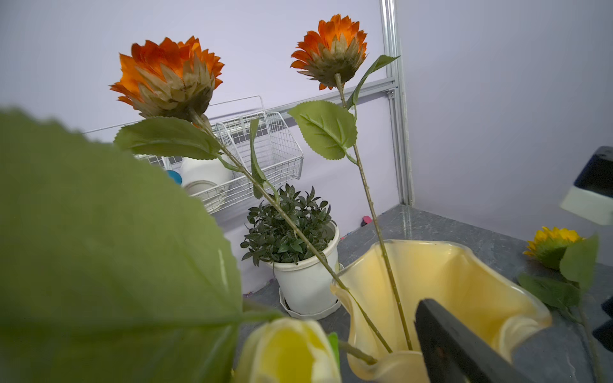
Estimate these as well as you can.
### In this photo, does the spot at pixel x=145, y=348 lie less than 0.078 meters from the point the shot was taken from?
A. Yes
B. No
A. Yes

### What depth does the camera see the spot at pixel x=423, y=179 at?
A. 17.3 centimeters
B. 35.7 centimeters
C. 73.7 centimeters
C. 73.7 centimeters

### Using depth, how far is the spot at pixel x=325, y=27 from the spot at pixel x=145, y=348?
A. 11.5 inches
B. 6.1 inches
A. 11.5 inches

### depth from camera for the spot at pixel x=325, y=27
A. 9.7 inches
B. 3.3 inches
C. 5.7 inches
A. 9.7 inches

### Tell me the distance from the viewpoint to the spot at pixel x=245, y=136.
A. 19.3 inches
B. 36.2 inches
A. 19.3 inches

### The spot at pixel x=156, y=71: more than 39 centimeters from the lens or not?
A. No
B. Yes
A. No

